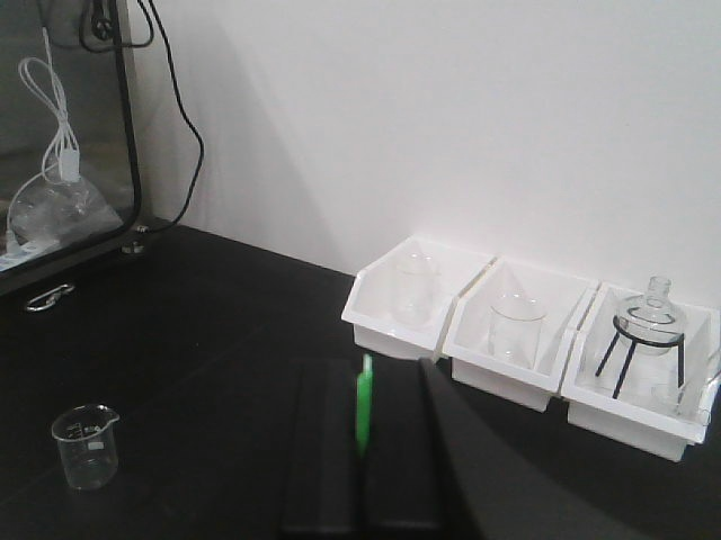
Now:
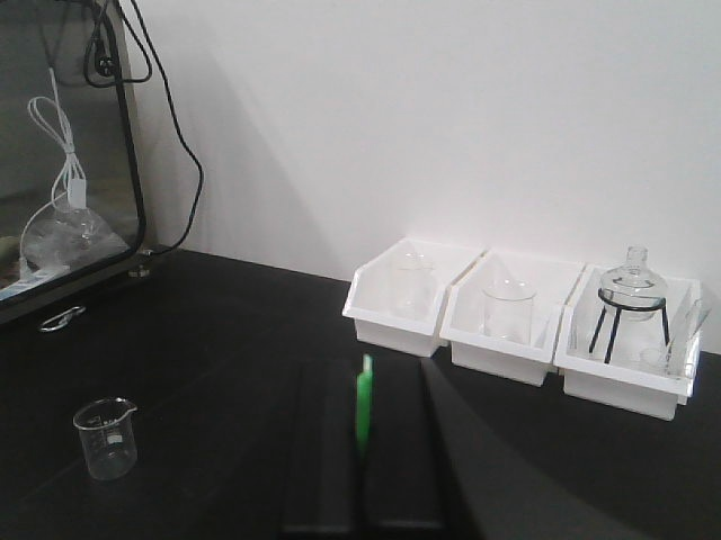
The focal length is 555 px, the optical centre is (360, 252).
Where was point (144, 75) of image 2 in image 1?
[145, 40]
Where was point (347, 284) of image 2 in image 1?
[348, 279]
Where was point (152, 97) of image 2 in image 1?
[153, 60]
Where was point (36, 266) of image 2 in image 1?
[24, 238]
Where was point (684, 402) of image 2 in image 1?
[693, 445]
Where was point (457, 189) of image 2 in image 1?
[472, 190]
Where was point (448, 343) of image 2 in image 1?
[450, 358]
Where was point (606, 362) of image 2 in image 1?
[614, 397]
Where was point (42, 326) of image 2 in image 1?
[28, 305]
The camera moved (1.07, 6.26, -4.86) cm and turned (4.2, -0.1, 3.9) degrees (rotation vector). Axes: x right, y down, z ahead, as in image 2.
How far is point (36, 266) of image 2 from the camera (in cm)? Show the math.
Match in image 1: (24, 238)
Lens distortion: small
Without the rotation = (24, 238) rotated by (-4.2, 0.1, -3.9) degrees = (26, 302)
Shift in y = 302 - 266 = 36 px
Pixels from centre = 302 - 252 = 50 px
Depth = (focal length × move down - pixels from centre × move ahead) / shift = (555 × 6.26 - 50 × (-4.86)) / 36 = (3474.3 - (-243)) / 36 = 3717.3 / 36 = 103.3 cm
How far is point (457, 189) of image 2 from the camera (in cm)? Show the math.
Match in image 1: (472, 190)
Lens distortion: small
Without the rotation = (472, 190) rotated by (-4.2, 0.1, -3.9) degrees = (469, 223)
Shift in y = 223 - 189 = 34 px
Pixels from centre = 223 - 252 = -29 px
Depth = (focal length × move down - pixels from centre × move ahead) / shift = (555 × 6.26 - (-29) × (-4.86)) / 34 = (3474.3 - 140.94) / 34 = 3333.36 / 34 = 98.0 cm
